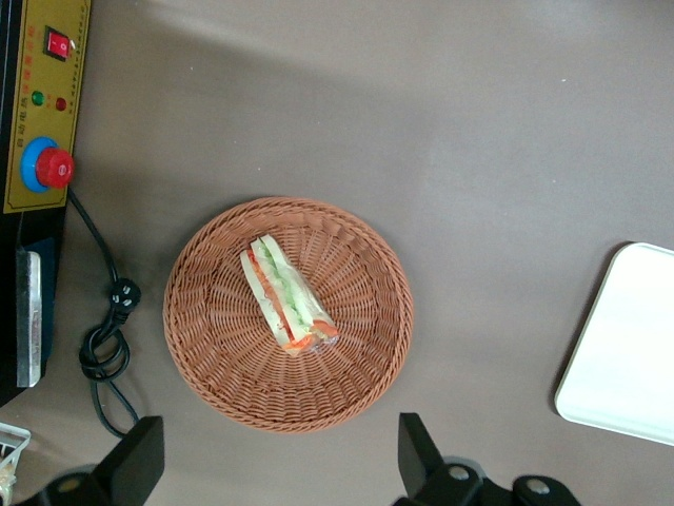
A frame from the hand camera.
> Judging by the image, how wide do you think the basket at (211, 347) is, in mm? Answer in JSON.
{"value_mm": 295}
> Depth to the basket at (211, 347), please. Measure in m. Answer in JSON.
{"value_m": 0.508}
